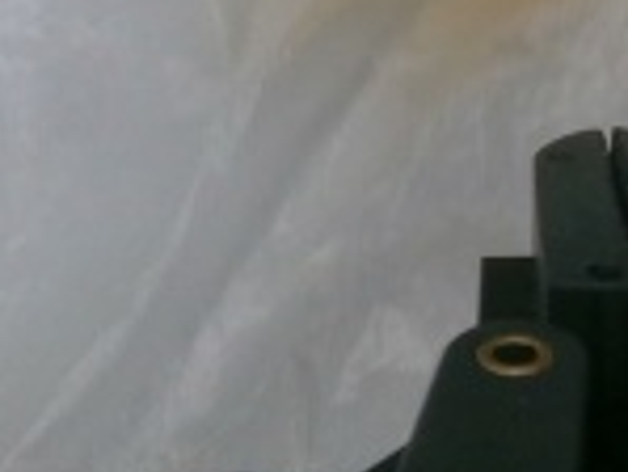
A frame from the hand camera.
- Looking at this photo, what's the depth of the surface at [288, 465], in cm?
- Roughly 14.8 centimetres
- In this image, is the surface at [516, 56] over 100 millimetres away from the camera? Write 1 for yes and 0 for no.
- 1
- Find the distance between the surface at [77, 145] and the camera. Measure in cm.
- Roughly 19.5 centimetres
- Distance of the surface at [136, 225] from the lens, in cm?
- Roughly 18.0 centimetres
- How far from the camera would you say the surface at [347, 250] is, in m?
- Roughly 0.169 metres
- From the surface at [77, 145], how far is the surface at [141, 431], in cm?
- Roughly 6.5 centimetres
